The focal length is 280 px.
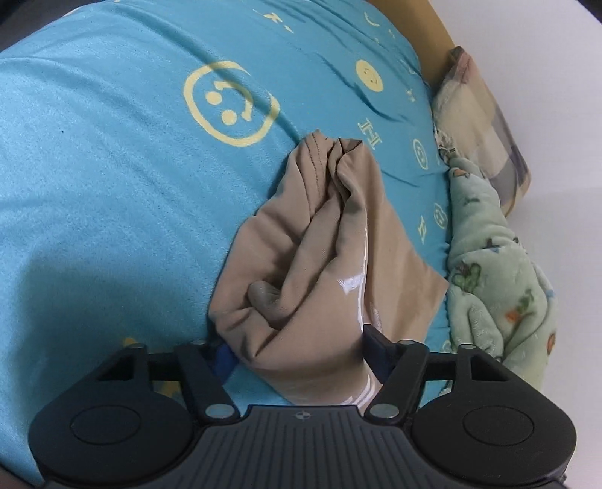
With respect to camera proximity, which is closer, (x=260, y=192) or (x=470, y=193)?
(x=260, y=192)

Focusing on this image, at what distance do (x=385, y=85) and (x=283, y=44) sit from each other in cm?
29.8

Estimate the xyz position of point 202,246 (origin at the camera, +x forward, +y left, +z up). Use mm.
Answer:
(164, 62, 9)

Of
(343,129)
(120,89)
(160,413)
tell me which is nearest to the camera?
(160,413)

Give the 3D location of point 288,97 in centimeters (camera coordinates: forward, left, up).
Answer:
(24.1, 1.5, 16.1)

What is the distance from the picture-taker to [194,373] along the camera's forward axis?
76 mm

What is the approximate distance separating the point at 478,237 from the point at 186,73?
0.630m

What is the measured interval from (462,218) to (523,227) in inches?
28.00

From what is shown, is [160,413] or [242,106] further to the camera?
[242,106]

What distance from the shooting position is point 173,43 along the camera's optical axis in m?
0.153

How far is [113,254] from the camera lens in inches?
4.89

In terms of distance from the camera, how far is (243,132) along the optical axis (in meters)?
0.199

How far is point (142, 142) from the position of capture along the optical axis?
0.139m

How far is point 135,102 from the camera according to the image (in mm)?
135

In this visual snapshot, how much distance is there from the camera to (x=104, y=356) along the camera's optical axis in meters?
0.112

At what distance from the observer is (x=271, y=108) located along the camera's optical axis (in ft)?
0.714

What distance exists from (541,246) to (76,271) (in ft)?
4.388

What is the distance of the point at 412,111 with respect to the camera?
0.574 metres

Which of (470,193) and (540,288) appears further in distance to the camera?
(470,193)

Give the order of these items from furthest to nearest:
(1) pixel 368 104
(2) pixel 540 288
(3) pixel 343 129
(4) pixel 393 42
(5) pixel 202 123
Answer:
1. (4) pixel 393 42
2. (2) pixel 540 288
3. (1) pixel 368 104
4. (3) pixel 343 129
5. (5) pixel 202 123

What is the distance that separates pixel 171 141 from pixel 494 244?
64.3 centimetres

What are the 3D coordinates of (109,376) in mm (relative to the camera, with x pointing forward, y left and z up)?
(70, 64, -38)

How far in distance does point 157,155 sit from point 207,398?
14.5cm
